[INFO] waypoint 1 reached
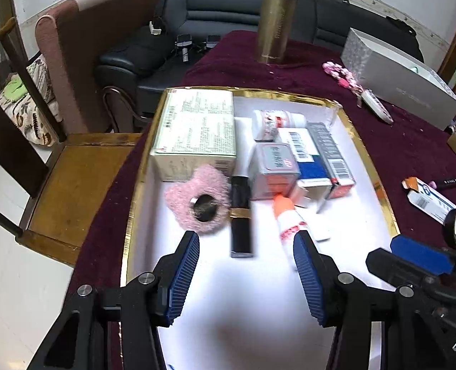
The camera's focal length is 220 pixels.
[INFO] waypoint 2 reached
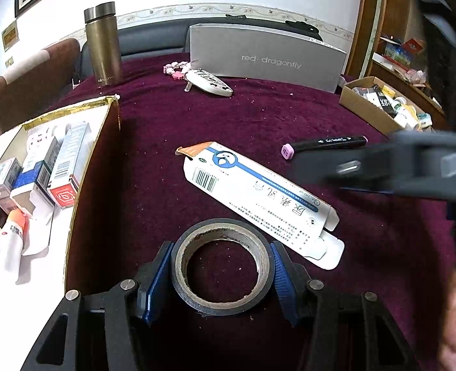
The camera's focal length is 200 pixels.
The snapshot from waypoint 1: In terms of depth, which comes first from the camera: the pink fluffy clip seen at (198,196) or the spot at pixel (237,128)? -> pink fluffy clip seen at (198,196)
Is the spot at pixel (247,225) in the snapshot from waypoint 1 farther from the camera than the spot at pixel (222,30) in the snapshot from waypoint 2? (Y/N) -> N
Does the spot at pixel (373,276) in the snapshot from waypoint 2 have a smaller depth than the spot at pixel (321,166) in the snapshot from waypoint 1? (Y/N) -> Y
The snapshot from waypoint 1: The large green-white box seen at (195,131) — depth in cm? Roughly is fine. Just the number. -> 19
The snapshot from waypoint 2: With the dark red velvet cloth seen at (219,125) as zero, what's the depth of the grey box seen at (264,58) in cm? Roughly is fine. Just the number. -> 7
